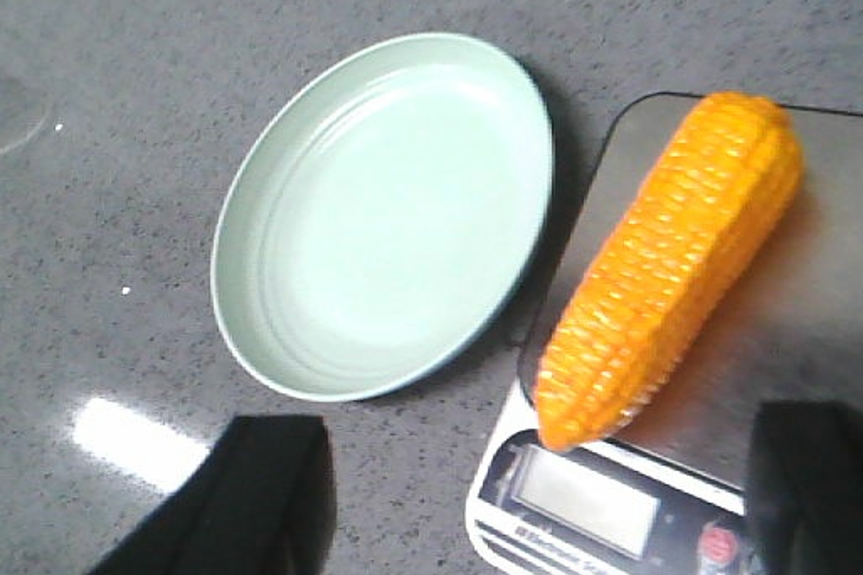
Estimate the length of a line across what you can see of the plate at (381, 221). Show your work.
Actual size ≈ 19.4 cm
Opposite edges: (264, 384), (502, 51)
Apparent size = √((502 − 264)² + (384 − 51)²) = 409 px
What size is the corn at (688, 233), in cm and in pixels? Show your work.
Actual size ≈ 13.7 cm
Opposite edges: (547, 446), (774, 105)
Apparent size = √((774 − 547)² + (446 − 105)²) = 410 px
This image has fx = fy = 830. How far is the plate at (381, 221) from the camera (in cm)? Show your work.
Depth = focal length × actual size / apparent size = 830 × 19.4 / 409 = 39.4 cm
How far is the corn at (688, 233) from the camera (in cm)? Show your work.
Depth = focal length × actual size / apparent size = 830 × 13.7 / 410 = 27.7 cm
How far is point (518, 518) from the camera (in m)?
0.312
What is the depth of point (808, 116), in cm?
31.0
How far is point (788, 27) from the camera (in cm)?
37.6
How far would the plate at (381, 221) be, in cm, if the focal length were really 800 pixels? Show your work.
Depth = focal length × actual size / apparent size = 800 × 19.4 / 409 = 37.9 cm
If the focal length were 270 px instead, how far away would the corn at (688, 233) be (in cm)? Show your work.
Depth = focal length × actual size / apparent size = 270 × 13.7 / 410 = 9.0 cm
